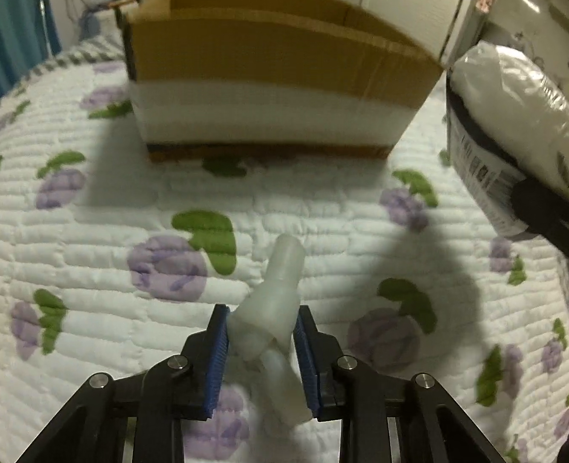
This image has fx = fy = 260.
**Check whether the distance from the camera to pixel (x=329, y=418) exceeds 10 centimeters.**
no

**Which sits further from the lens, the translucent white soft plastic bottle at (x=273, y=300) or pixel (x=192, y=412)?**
translucent white soft plastic bottle at (x=273, y=300)

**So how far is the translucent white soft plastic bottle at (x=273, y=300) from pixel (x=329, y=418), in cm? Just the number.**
5.3

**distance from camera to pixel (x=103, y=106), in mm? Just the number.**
192

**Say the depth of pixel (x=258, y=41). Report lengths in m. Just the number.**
0.111

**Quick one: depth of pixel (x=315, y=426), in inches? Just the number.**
4.2

